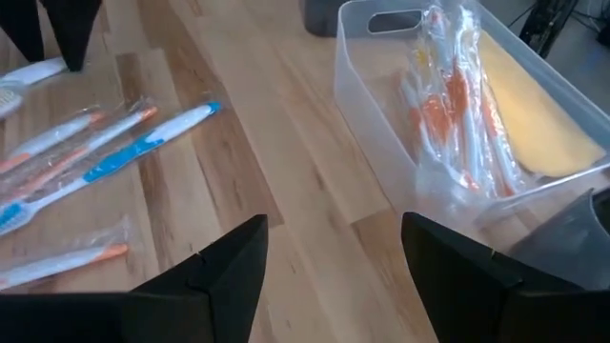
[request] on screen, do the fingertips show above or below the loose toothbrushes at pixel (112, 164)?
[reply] Below
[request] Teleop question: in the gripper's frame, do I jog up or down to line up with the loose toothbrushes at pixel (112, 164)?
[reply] Down
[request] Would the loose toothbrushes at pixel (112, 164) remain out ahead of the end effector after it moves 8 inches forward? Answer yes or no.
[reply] No
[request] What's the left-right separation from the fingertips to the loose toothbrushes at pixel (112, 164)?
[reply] Left 0.162 meters
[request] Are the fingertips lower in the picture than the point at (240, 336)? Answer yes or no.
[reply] No
